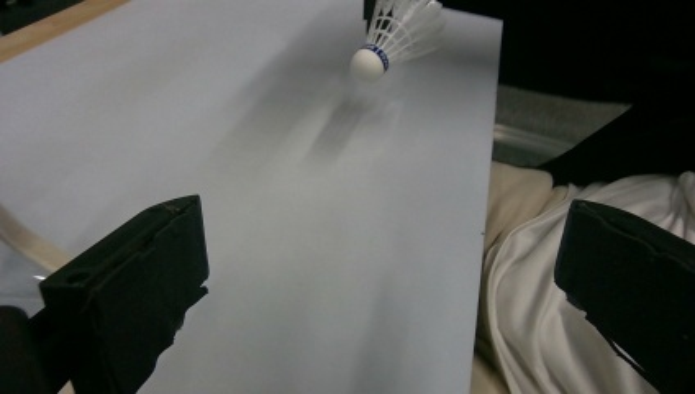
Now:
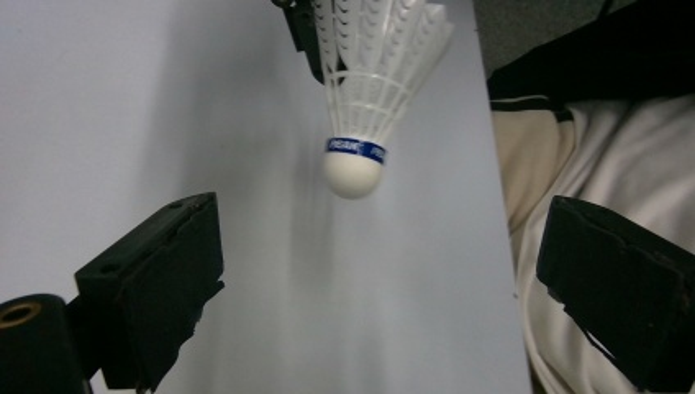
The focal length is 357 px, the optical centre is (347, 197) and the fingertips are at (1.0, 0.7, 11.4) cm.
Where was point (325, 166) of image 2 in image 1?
[354, 56]
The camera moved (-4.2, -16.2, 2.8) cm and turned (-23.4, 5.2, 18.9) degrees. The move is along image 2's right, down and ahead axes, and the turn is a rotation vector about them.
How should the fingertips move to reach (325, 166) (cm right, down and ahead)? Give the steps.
In image 1: (354, 56)
Lens distortion: small
Corrected for the turn = (354, 56) rotated by (23.4, -5.2, -18.9) degrees = (228, -145)
Disparity in y = -145 - 166 = -311 px
Pixels from centre = -145 - 197 = -342 px
Depth = (focal length · move down - pixels from centre · move ahead) / disparity = (357 · (-16.2) - (-342) · 2.8) / (-311) = (-5783.4 - (-957.6)) / (-311) = -4825.8 / (-311) = 15.5 cm
Right of the camera = (x - centre x) · depth / focal length = (325 - 347) · 15.5 / 357 = -1.0 cm
Down from the camera = (y - centre y) · depth / focal length = (166 - 197) · 15.5 / 357 = -1.3 cm
Offset = (right, down, depth) - fingertips = (-1.0, -1.3, 15.5) - (1.0, 0.7, 11.4) = (-2.0, -2.0, 4.1) cm
Between the fingers? no
